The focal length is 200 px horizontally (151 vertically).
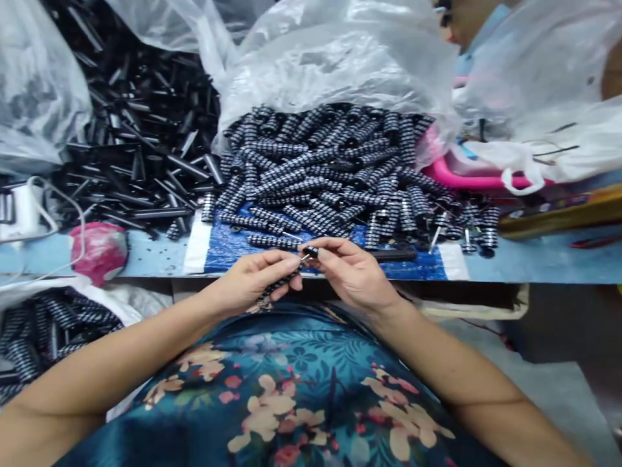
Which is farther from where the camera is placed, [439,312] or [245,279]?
[439,312]

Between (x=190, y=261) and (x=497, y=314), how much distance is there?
2.227 feet

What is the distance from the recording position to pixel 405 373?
0.24 metres

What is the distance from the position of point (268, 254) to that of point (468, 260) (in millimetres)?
362

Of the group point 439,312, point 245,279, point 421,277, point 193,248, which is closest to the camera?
point 245,279

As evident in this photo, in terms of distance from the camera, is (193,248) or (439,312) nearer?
(193,248)

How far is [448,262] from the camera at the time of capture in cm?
38.6

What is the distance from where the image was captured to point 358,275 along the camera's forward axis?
0.780 ft

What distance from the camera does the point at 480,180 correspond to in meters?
0.38

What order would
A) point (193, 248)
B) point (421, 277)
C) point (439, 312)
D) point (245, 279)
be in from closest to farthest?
point (245, 279) < point (193, 248) < point (421, 277) < point (439, 312)

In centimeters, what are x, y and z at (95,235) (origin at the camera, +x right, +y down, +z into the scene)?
(-36.5, 0.5, 29.1)

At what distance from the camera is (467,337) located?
43.25 inches

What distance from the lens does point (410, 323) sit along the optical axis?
10.00 inches

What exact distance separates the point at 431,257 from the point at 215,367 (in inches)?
15.04

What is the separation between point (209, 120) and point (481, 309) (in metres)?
0.82

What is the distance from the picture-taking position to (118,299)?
30.4cm

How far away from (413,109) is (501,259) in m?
0.36

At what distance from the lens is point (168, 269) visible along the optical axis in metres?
0.33

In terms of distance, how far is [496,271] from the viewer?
0.40 m

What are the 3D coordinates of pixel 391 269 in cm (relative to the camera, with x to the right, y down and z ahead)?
(13.5, 8.3, 37.6)

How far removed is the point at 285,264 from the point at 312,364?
5.66 inches

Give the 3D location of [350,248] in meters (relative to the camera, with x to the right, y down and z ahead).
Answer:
(0.047, 0.024, 0.263)
